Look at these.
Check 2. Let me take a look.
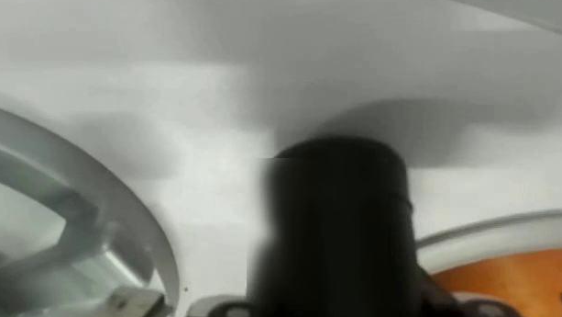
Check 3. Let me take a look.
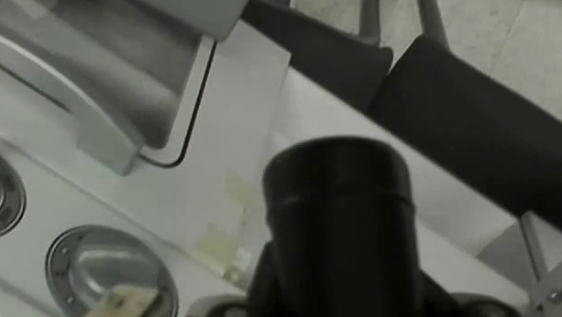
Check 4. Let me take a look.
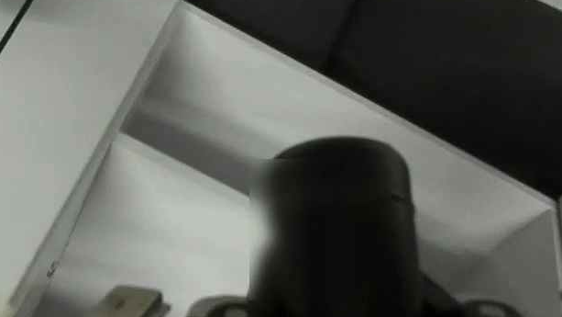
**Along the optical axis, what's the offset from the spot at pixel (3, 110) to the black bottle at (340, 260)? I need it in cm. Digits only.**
-13.9

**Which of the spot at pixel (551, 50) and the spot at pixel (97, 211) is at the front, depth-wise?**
spot at pixel (97, 211)

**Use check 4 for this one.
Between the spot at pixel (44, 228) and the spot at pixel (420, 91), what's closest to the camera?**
spot at pixel (44, 228)

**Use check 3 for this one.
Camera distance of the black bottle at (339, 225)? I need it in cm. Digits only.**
13.3

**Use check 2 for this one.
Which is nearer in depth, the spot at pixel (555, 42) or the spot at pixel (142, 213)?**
spot at pixel (555, 42)

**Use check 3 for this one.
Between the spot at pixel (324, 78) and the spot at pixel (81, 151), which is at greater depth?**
spot at pixel (324, 78)

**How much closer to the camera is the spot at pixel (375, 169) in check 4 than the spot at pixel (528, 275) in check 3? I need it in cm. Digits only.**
39.8

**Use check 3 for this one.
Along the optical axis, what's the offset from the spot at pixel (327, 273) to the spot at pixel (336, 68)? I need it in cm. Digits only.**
50.4

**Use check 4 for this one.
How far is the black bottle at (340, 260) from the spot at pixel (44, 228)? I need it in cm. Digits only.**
15.0

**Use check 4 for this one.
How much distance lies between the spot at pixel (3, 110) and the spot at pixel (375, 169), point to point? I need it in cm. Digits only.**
18.3

